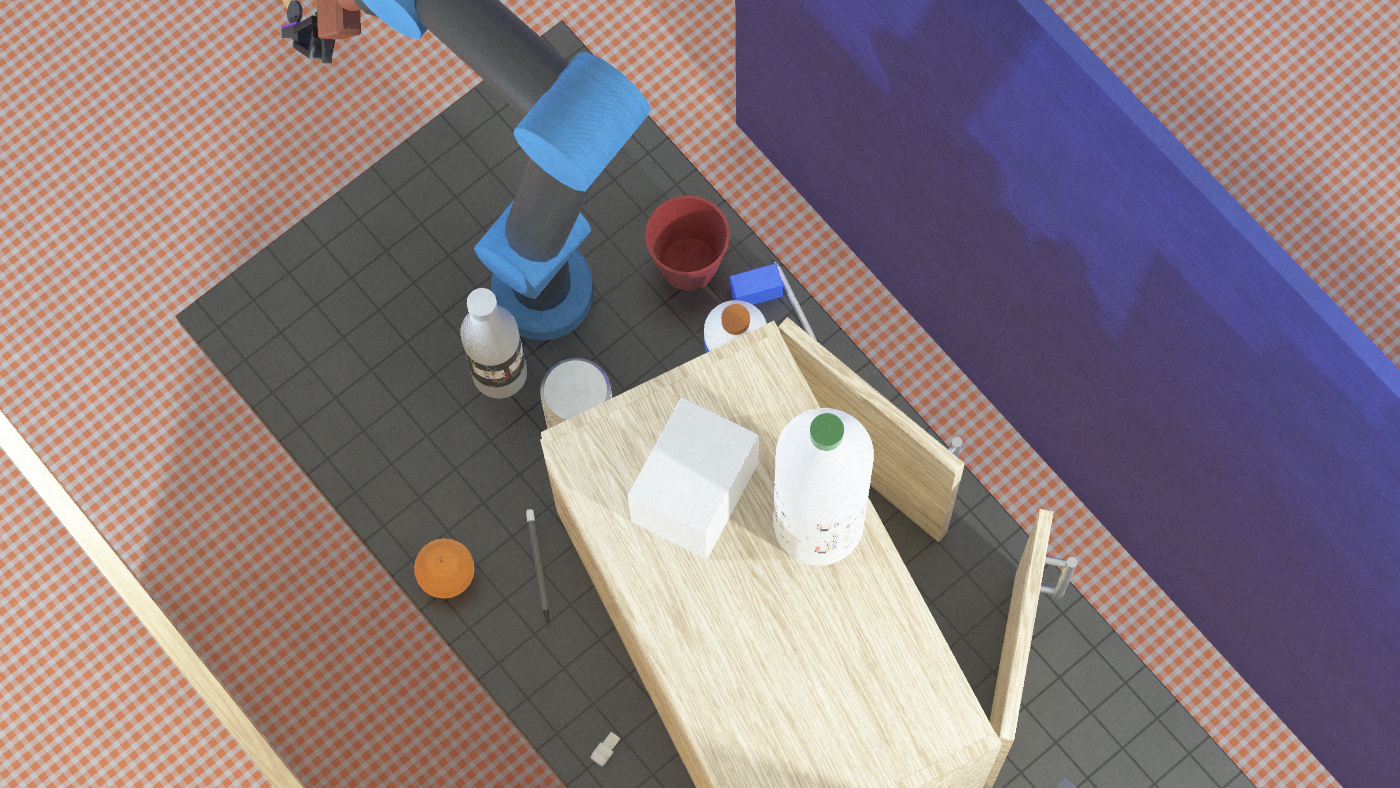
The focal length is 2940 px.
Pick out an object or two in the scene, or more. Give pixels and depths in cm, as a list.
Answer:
- key (293, 10): 292.8 cm
- pen (538, 564): 312.6 cm

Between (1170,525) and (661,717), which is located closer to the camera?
(661,717)

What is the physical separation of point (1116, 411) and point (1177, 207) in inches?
24.87

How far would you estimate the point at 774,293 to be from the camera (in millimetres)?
3203

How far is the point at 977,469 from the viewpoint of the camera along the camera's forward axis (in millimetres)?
3917

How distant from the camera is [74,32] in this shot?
412.8cm

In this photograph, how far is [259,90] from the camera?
4097mm

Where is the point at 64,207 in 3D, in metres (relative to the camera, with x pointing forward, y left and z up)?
(4.049, 0.874, 0.257)

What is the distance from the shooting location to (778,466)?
2639 millimetres

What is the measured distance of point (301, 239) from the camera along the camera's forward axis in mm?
3249

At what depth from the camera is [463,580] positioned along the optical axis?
3085 millimetres

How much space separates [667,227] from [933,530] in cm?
44.1

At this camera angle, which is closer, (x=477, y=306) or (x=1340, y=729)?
(x=477, y=306)

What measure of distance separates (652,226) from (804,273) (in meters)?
0.861

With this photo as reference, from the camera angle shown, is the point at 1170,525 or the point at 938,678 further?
the point at 1170,525

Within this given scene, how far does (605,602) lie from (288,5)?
0.696 m

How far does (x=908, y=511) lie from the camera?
3.122 m

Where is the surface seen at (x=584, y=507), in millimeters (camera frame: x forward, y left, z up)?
(2873, 113, -111)
